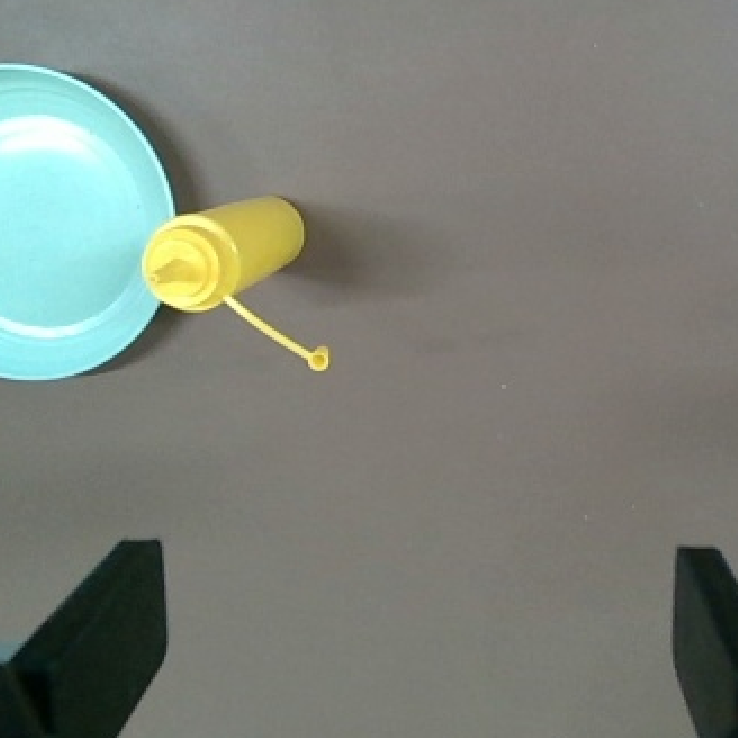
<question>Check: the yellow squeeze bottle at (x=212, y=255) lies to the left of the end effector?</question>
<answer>yes</answer>
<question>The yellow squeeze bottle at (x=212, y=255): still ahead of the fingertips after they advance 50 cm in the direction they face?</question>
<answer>no</answer>
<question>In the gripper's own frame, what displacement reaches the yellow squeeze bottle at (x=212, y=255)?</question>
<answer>11.5 cm to the left / 2.8 cm up / 25.1 cm forward</answer>
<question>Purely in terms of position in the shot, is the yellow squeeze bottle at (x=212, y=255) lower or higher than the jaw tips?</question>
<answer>higher</answer>
